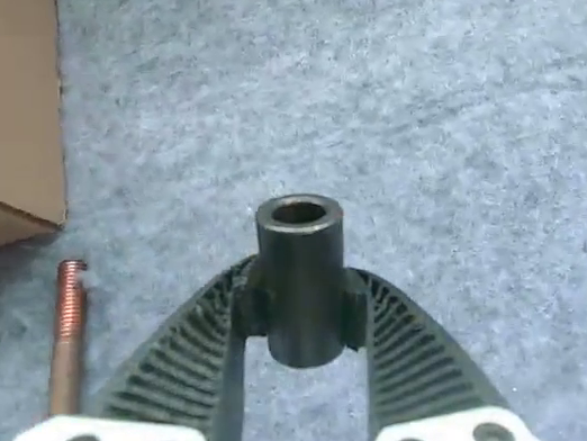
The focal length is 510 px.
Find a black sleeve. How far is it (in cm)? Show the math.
Location: (298, 275)
Opposite edges: (296, 195), (296, 367)
Apparent size = 367 - 195 = 172 px
Real size ≈ 3.8 cm
Depth = focal length * real size / apparent size = 510 * 3.8 / 172 = 11.3 cm
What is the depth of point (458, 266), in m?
0.173
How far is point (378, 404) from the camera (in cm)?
8.3
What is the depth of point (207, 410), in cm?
8.1
